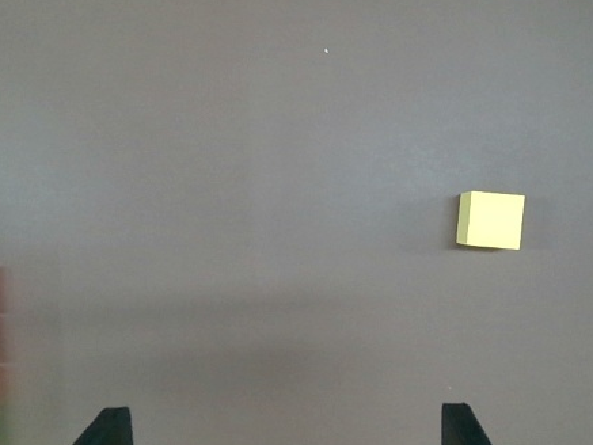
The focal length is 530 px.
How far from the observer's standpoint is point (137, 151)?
688 millimetres

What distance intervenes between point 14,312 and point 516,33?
74.0cm

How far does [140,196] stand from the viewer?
0.688 metres

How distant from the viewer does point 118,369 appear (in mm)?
695

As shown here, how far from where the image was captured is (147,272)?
689 millimetres

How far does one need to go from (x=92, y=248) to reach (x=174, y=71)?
254 millimetres

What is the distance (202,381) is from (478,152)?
45.6 centimetres

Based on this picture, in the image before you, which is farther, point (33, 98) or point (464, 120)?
point (33, 98)

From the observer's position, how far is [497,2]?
63.8 centimetres

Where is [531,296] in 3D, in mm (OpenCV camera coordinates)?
(293, 92, 638)

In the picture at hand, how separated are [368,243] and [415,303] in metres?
0.096

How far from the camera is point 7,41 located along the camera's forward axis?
2.317ft

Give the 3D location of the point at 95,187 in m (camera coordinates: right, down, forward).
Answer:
(-0.260, -0.045, 0.695)

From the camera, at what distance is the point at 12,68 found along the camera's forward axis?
70.6 centimetres

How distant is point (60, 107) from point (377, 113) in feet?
1.355

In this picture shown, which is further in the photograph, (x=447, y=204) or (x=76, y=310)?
(x=76, y=310)

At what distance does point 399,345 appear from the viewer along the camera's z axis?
656mm

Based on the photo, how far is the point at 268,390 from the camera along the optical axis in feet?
2.213

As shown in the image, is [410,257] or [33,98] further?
[33,98]

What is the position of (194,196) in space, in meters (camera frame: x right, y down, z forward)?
(-0.130, -0.034, 0.681)

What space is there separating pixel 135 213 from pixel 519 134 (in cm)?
49.7
